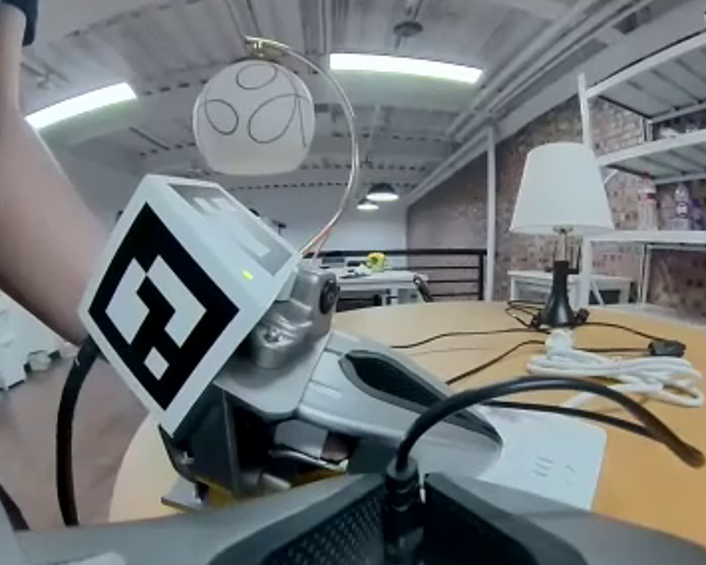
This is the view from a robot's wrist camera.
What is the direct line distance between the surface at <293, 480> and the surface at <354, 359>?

~6.6 cm

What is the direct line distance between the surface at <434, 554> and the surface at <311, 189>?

~553.3 cm

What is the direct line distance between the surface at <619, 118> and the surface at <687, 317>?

~141.9 cm

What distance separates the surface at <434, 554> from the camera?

~7.7 cm

